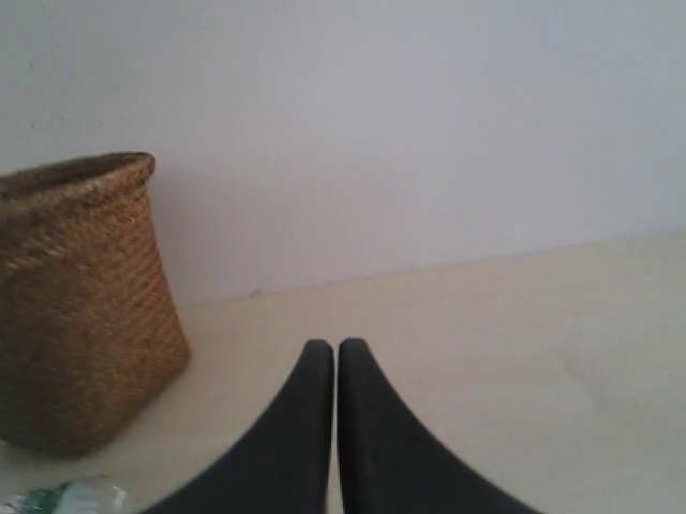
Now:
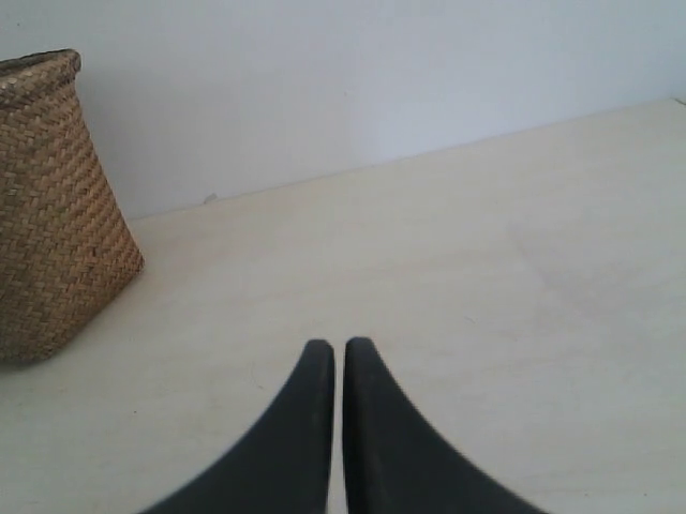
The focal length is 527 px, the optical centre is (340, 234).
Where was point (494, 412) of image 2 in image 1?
out of view
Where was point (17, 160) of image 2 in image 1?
[91, 254]
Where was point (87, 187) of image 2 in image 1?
[147, 281]
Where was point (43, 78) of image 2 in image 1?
[123, 181]
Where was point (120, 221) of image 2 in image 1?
[173, 313]
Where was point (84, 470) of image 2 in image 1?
out of view
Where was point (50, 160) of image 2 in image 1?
[119, 254]
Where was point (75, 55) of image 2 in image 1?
[151, 159]
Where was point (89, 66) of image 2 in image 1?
[162, 166]
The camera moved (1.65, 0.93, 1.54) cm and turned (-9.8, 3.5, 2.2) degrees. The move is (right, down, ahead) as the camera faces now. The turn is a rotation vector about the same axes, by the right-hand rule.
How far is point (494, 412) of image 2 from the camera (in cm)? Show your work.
Same point in image 1: out of view, so can't triangulate
Depth by eye ≈ 32.8 cm
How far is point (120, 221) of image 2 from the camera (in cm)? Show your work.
Same point in image 1: (173, 313)
Lens distortion: small
Corrected for the turn = (173, 313) rotated by (9.8, -3.5, -2.2) degrees = (141, 230)
Parallax in x = 141 - 120 = 21 px
Pixels from centre = 141 - 340 = -199 px
Depth = (focal length * move right - pixels from centre * move ahead) / parallax = (527 * 1.65 - (-199) * 1.54) / 21 = (869.55 - (-306.46)) / 21 = 1176.01 / 21 = 56.0 cm
